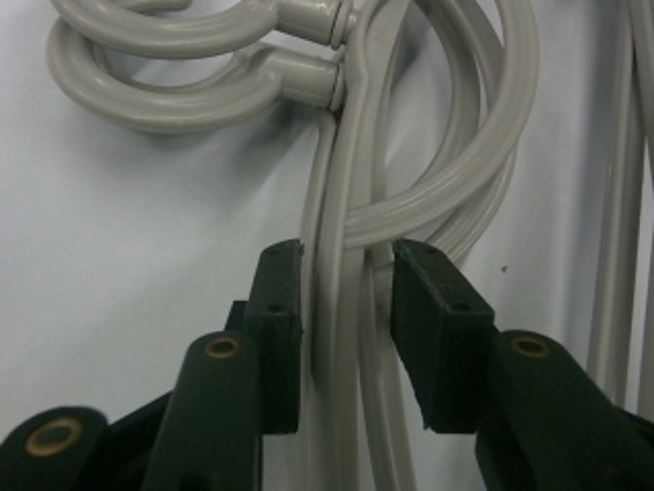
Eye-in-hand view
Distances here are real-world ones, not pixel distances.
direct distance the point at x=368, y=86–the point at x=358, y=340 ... 5.7cm.
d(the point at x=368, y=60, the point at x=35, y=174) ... 10.1cm.
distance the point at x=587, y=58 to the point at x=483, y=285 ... 12.2cm.
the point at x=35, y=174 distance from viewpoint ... 12.6cm.
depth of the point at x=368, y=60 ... 10.1cm.
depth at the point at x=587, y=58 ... 19.5cm.
